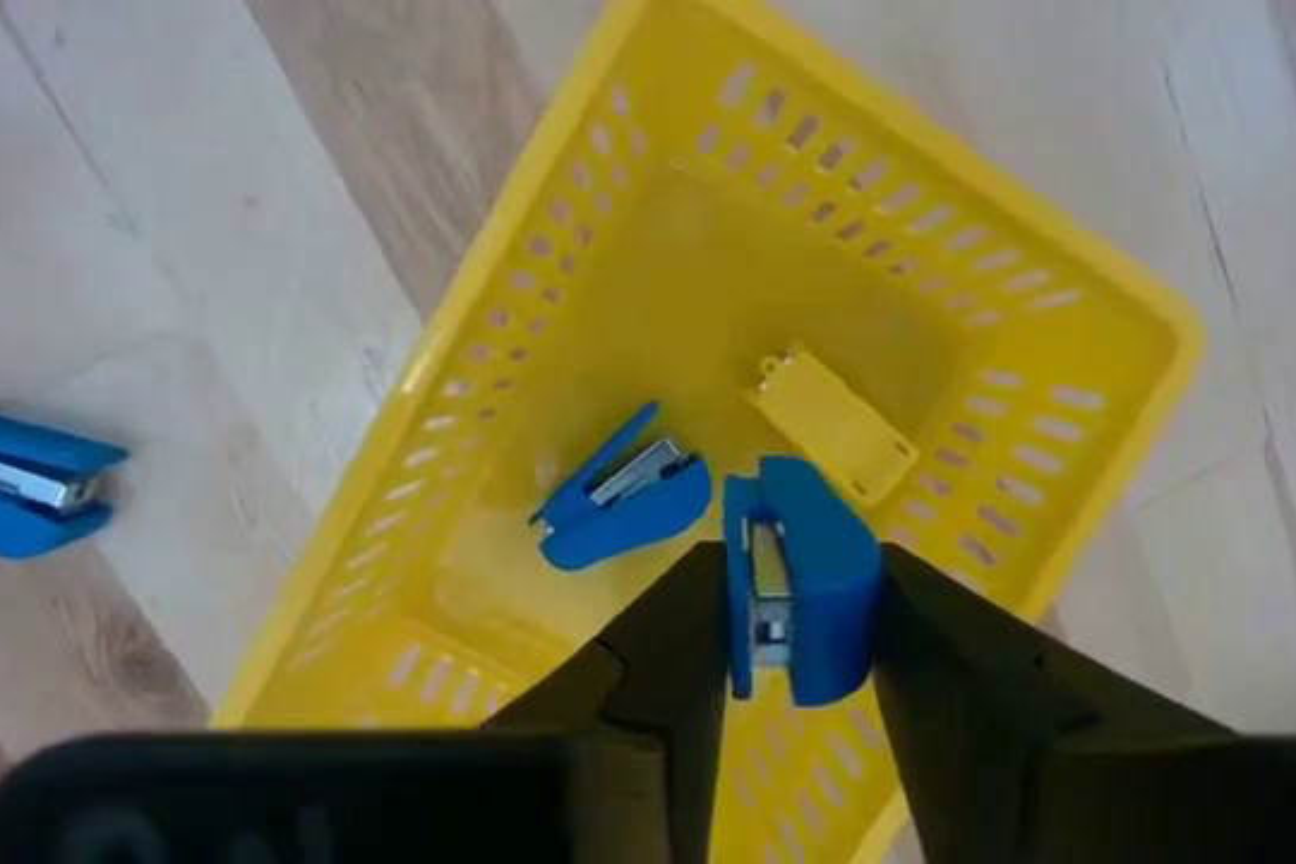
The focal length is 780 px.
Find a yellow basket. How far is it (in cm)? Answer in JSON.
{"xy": [745, 214], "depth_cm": 17.4}
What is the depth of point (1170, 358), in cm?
13.4
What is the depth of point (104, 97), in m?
0.157
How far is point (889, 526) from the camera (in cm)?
18.0
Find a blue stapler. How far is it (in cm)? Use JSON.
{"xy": [32, 469], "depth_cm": 15.5}
